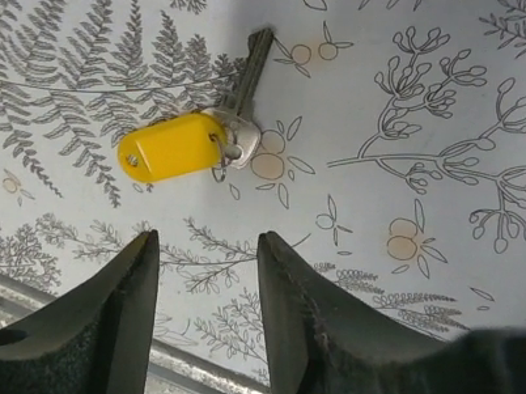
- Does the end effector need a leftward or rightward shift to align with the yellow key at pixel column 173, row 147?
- Left
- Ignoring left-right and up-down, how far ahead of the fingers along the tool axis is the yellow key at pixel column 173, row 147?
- 0.054 meters
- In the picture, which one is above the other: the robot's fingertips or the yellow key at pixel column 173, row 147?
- The yellow key at pixel column 173, row 147
